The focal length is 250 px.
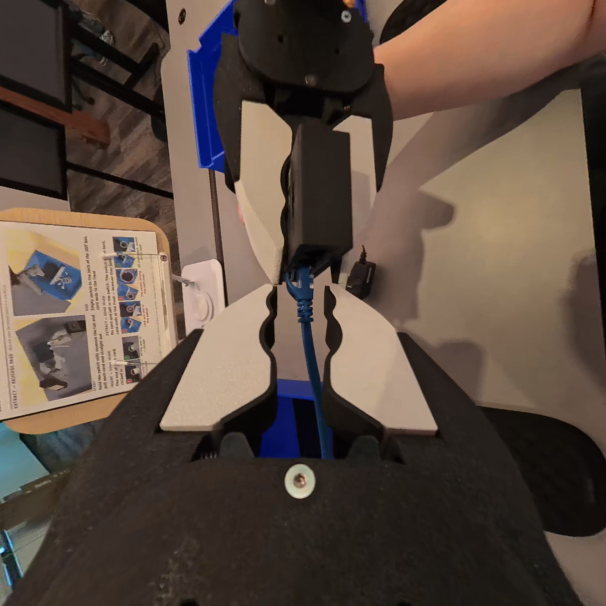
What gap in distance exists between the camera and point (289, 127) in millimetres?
132

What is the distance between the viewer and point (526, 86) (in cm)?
25.2

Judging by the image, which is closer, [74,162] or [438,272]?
[438,272]

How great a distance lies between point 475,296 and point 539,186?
0.441 ft

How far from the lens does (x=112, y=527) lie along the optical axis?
0.04 metres

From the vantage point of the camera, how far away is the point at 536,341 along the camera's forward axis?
0.29 meters

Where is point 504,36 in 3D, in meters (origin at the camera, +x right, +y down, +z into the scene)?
(0.170, -0.226, 0.215)

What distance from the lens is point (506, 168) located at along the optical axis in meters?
0.30

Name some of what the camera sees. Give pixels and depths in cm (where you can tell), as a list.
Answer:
- blue bin (210,98)
- black power adapter (360,278): 37.5 cm
- grey table (491,295): 31.2 cm
- switch (319,190): 10.6 cm
- blue ethernet cord (305,314)
- wooden board (163,241): 48.6 cm

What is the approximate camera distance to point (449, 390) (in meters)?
0.07

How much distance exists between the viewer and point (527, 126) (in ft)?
0.93

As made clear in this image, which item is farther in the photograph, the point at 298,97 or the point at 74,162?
the point at 74,162

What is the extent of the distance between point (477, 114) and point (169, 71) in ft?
2.52

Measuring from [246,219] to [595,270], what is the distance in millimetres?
356

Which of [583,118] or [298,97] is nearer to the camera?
[298,97]

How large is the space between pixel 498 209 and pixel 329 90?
10.93 inches

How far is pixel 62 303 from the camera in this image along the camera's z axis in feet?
1.31

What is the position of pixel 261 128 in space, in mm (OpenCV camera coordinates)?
(-21, -89, 129)
